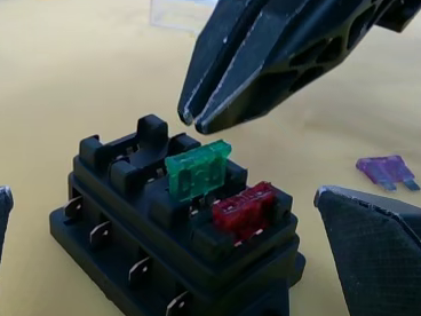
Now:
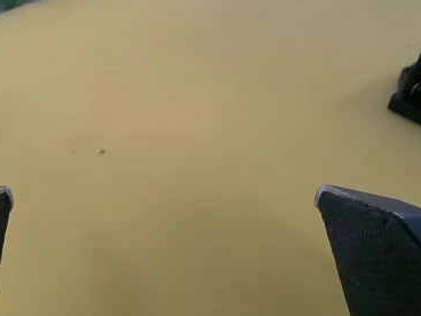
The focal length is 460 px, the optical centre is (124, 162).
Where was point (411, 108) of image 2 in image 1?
[66, 234]
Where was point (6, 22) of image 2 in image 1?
out of view
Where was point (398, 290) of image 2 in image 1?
on the gripper
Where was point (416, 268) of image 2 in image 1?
on the gripper
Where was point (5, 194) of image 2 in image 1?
on the gripper
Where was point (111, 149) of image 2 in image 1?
out of view
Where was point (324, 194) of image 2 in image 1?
on the gripper
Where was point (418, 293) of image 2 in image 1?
on the gripper
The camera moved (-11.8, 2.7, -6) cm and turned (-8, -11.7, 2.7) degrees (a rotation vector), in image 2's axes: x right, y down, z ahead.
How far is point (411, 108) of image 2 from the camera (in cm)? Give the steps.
In image 1: (66, 234)
Lens distortion: small
Without the rotation = (66, 234) rotated by (8, 11.7, -2.7) degrees = (162, 169)
Parallax in x = 162 - 411 = -249 px
Pixels from centre = 162 - 124 = 38 px
Depth = (focal length * move right - pixels from centre * move ahead) / parallax = (460 * (-11.8) - 38 * (-6)) / (-249) = (-5428 - (-228)) / (-249) = -5200 / (-249) = 20.9 cm
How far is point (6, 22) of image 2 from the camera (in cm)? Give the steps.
In image 1: out of view, so can't triangulate
Depth ≈ 38.6 cm
